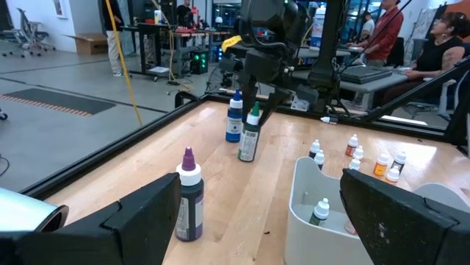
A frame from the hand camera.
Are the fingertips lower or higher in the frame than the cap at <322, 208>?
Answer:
Higher
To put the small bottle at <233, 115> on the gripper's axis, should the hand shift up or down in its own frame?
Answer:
Down
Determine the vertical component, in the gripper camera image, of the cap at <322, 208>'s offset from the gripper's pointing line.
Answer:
Down by 0.116 m
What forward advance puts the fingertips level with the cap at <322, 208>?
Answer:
0.130 m
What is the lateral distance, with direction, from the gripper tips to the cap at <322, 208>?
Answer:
Right by 0.087 m
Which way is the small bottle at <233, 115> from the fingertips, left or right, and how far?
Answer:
Left by 0.018 m
